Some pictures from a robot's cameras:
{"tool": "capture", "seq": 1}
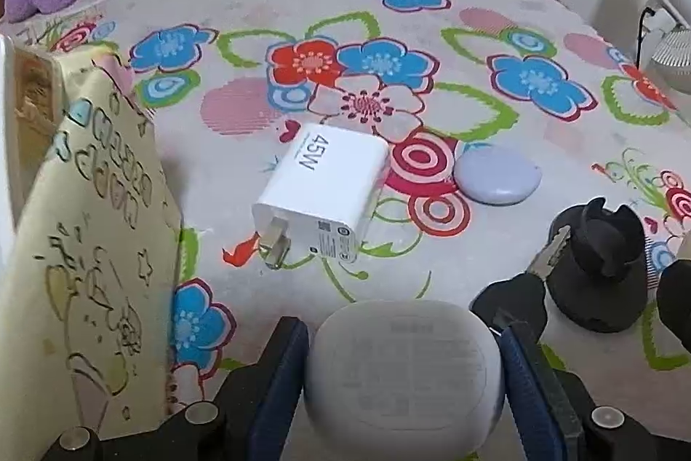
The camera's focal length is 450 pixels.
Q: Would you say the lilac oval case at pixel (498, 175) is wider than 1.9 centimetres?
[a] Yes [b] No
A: a
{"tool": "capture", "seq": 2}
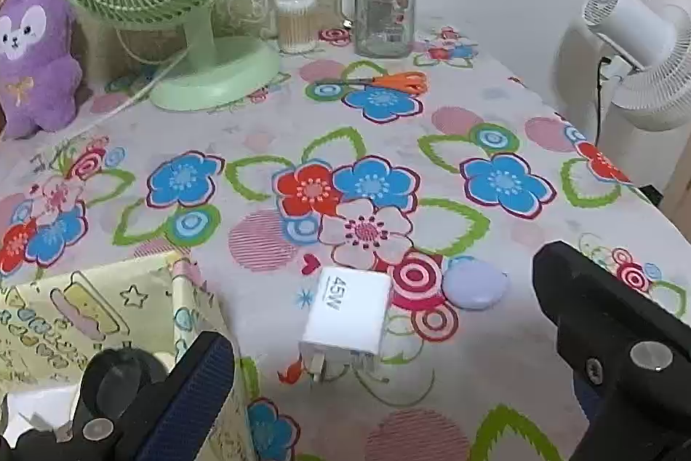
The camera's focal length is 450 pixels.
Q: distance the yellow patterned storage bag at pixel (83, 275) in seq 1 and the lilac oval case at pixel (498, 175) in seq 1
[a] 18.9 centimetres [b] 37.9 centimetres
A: a
